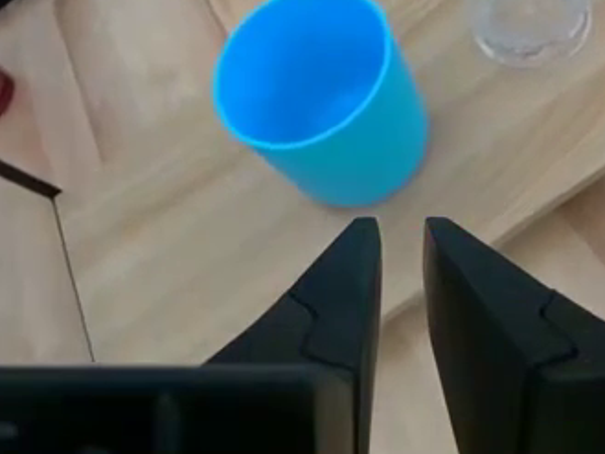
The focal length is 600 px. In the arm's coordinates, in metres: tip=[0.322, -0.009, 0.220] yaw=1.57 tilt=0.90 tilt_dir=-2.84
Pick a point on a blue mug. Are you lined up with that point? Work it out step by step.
Blue mug: at (317, 98)
Going straight down, the gripper lands at: (537, 378)
Error right in the image ≈ -0.097 m
Error up in the image ≈ 0.148 m
Image right, in the arm's axes = (cos(yaw), sin(yaw)) = (cos(1.57), sin(1.57)) = (0.001, 1.000)
Image up, in the arm's axes = (-sin(yaw), cos(yaw)) = (-1.000, 0.001)
Move = error right * image right + error up * image up = -0.097 * (0.001, 1.000) + 0.148 * (-1.000, 0.001) = (-0.148, -0.097) m
Goal = tip + move = (0.322, -0.009) + (-0.148, -0.097) = (0.174, -0.106) m
Length of the move = sqrt((-0.148)^2 + (-0.097)^2) = 0.177 m
Lined up (within 0.02 m)? 0.177 >= 0.02, so no
